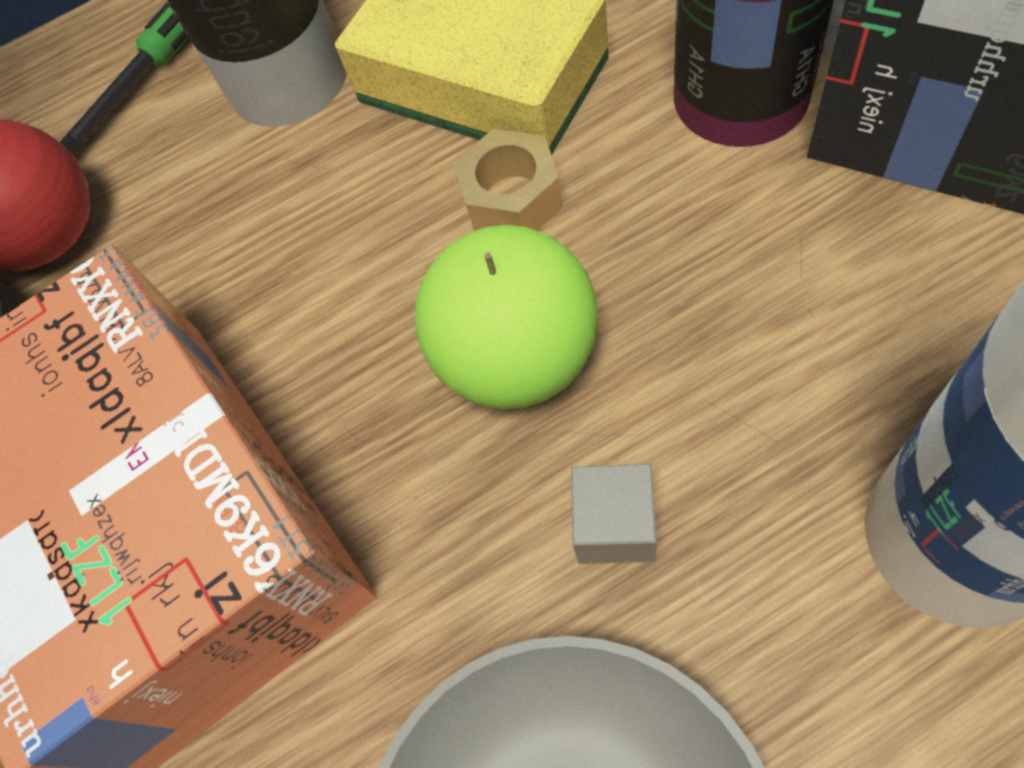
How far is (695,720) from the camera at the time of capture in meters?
0.256

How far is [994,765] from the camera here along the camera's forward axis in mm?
255

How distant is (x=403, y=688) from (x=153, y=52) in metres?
0.323

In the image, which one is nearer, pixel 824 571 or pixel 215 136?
pixel 824 571

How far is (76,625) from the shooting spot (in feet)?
0.803

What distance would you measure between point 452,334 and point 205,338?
0.132 metres

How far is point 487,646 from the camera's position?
29.0 centimetres

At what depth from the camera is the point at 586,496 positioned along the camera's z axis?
0.918 ft

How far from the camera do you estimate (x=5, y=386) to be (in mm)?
283

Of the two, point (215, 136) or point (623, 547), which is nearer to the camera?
point (623, 547)

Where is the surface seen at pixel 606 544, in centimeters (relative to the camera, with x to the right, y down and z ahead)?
(3.0, 5.1, 27.3)

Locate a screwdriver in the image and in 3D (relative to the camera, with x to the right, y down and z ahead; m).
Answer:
(150,52), at (-0.175, -0.160, 0.419)

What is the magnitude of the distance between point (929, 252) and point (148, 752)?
324 mm

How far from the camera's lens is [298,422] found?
33.6cm

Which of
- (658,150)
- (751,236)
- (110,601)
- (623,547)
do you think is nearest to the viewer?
(110,601)

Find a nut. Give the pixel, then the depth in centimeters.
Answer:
(504, 163), 36.4 centimeters

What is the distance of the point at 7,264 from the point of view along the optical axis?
36.2 cm

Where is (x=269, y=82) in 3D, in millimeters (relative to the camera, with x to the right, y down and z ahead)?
(-106, -132, 380)

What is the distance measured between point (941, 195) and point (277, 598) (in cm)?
28.5
